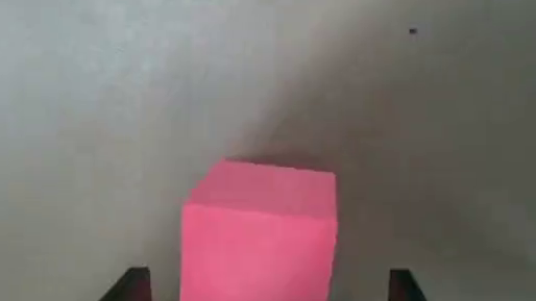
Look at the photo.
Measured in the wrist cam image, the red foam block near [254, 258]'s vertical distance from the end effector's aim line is 1 centimeter up.
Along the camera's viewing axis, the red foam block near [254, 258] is 15 centimeters out.
